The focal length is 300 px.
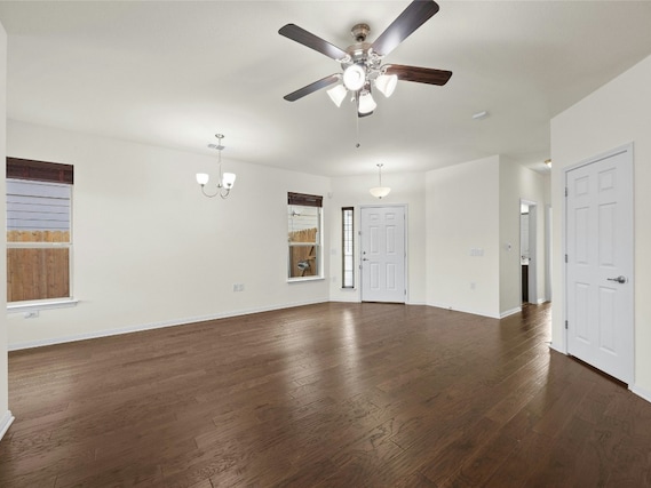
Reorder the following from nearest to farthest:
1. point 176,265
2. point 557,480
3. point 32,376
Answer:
point 557,480 → point 32,376 → point 176,265

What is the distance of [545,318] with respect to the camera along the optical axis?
473 centimetres

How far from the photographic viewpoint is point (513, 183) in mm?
5028

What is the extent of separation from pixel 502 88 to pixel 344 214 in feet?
12.7

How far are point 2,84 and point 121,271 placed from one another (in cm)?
264

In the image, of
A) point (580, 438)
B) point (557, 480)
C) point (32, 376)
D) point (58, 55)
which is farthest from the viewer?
point (32, 376)

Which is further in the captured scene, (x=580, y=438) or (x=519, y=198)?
(x=519, y=198)

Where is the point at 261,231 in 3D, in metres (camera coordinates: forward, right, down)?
(5.33, -1.16, -0.23)

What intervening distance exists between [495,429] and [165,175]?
4785mm

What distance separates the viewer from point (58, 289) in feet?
12.2

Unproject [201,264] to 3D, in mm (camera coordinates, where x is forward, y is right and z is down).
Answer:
(4698, -1962, 325)

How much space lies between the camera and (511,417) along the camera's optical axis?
2.07 meters

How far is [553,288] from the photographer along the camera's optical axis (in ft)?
11.1

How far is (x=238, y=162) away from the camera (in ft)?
16.6

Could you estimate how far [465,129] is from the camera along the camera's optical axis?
143 inches

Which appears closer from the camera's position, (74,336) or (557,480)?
(557,480)

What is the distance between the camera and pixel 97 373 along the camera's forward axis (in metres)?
2.83

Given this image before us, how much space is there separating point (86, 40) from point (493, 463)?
369 cm

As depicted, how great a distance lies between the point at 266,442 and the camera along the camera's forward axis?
1837 mm

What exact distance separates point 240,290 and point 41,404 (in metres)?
2.93

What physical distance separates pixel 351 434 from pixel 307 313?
3.29 meters

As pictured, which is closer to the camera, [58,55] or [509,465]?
[509,465]

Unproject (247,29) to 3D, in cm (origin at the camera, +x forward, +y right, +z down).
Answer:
(193, -51, -140)
